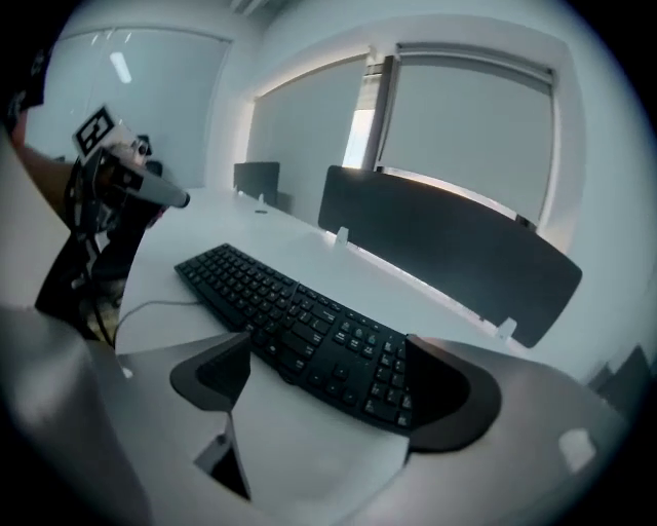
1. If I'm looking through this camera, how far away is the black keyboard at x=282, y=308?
210 mm
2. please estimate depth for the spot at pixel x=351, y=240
507 mm
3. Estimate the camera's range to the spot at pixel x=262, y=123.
1019 mm
